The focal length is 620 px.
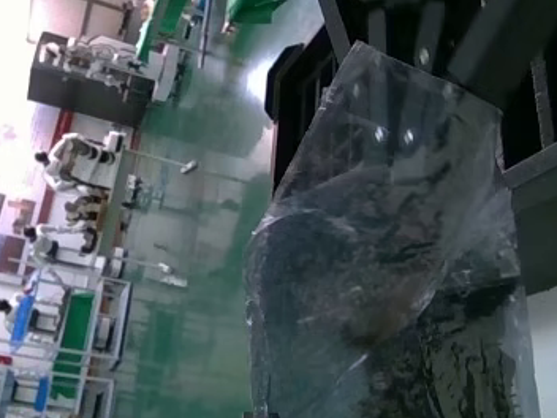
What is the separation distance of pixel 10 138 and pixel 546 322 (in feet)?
28.06

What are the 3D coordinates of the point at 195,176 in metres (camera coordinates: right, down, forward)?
(-0.711, -0.276, 5.261)

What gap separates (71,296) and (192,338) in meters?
2.62

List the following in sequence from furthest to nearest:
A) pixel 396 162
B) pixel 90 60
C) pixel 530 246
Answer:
pixel 90 60 > pixel 530 246 > pixel 396 162

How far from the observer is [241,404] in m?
3.11

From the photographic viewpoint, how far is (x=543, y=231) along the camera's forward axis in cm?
40.8

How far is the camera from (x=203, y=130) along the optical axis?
5.41 meters

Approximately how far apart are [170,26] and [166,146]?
174.1 centimetres

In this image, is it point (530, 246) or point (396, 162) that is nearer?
point (396, 162)

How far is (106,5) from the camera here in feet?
28.70

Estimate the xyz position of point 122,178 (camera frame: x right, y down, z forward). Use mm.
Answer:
(-1231, -243, 4835)

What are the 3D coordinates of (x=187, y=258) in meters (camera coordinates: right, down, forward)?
(-0.726, 0.395, 4.905)

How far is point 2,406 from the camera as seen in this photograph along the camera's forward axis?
6064 millimetres

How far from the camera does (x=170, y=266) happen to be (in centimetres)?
541.5

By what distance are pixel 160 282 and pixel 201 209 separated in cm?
115.2

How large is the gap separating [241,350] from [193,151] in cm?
266.8

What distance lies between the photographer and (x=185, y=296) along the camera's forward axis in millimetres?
4674

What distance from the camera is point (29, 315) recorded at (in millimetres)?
6286

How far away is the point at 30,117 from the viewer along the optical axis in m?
8.29

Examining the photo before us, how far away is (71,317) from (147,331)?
1.10 metres

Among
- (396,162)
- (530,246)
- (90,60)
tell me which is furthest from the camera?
(90,60)
